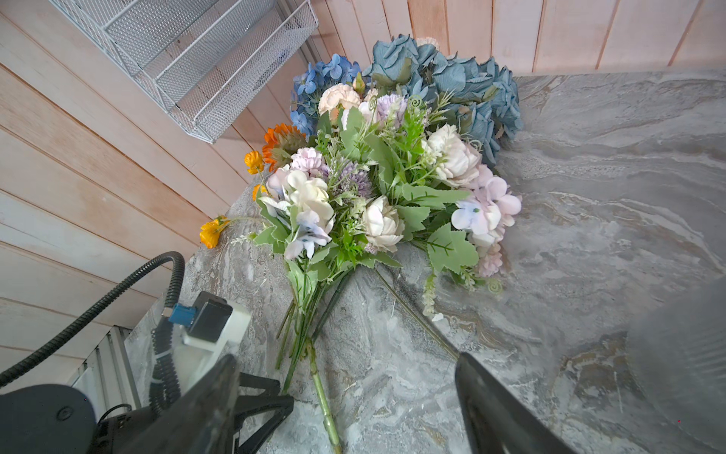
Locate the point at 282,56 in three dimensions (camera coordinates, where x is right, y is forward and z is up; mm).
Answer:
(-126, 515, 318)

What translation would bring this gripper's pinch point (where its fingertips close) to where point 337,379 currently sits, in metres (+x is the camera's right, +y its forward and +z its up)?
(-0.008, 0.188, -0.114)

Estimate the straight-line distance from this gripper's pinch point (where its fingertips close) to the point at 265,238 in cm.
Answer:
17.4

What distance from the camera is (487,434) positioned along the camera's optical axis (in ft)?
0.254

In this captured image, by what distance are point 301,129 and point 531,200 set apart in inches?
16.13

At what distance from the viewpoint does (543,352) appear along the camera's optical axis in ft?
0.720

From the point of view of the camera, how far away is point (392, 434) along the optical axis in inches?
9.30

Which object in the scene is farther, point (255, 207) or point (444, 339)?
point (255, 207)

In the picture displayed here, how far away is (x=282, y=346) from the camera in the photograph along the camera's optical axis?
330 millimetres

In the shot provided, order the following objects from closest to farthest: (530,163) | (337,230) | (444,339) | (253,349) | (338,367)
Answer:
(337,230) → (444,339) → (338,367) → (530,163) → (253,349)

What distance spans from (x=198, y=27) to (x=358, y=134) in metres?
0.438

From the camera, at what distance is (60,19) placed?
0.376 metres

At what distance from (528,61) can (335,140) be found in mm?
371

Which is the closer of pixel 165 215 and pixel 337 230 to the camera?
pixel 337 230

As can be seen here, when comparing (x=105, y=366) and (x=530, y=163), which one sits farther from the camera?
(x=105, y=366)

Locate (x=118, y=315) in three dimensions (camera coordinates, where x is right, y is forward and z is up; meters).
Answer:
(-0.472, 0.528, -0.181)

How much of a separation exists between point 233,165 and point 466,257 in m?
0.565

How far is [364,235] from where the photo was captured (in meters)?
0.229

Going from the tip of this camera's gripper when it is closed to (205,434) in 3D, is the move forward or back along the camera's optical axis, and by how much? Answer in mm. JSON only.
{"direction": "back", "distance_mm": 22}

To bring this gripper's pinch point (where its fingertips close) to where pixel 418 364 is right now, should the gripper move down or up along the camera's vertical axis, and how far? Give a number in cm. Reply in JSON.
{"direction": "down", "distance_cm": 8.3}

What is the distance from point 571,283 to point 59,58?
0.726m

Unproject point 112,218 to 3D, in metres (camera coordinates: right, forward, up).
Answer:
(-0.446, 0.485, 0.007)

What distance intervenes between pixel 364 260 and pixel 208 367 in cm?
15.6

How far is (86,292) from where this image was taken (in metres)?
0.490

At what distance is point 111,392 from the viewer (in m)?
0.428

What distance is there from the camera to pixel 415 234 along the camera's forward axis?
0.273m

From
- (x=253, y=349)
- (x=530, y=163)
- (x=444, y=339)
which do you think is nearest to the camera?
(x=444, y=339)
